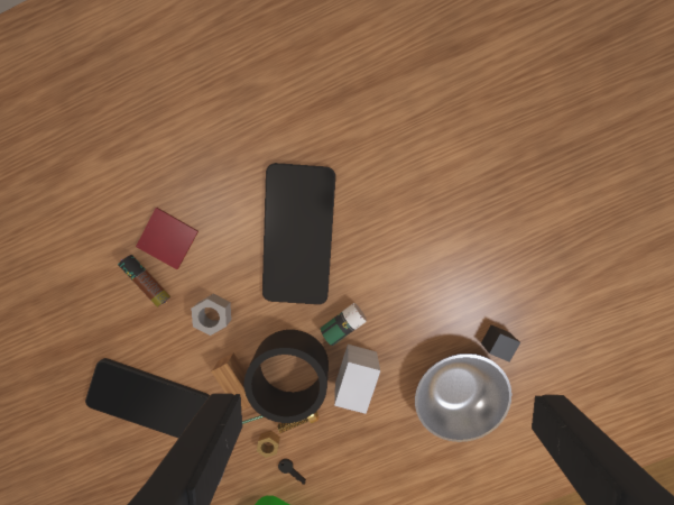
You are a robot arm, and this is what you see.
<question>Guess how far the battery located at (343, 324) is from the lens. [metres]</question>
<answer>0.421 metres</answer>
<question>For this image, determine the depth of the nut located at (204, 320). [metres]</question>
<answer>0.439 metres</answer>
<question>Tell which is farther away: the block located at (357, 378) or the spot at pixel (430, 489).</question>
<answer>The spot at pixel (430, 489)</answer>
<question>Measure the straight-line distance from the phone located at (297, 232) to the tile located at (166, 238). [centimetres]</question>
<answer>15.0 centimetres</answer>
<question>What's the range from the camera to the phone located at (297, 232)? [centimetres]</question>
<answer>41.6 centimetres</answer>
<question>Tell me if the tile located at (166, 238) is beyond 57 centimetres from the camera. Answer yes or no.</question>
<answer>No</answer>
